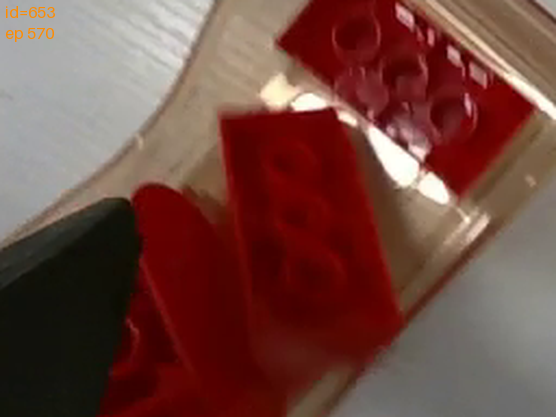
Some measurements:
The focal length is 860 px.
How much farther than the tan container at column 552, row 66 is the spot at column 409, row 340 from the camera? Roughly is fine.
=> 2 in.
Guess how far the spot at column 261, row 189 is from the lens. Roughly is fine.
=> 8 in.
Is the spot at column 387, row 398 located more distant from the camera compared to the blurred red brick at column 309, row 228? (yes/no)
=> Yes.
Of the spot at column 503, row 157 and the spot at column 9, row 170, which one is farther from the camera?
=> The spot at column 9, row 170.
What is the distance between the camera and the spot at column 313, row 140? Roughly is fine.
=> 8 in.
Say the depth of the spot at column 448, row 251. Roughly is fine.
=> 9 in.
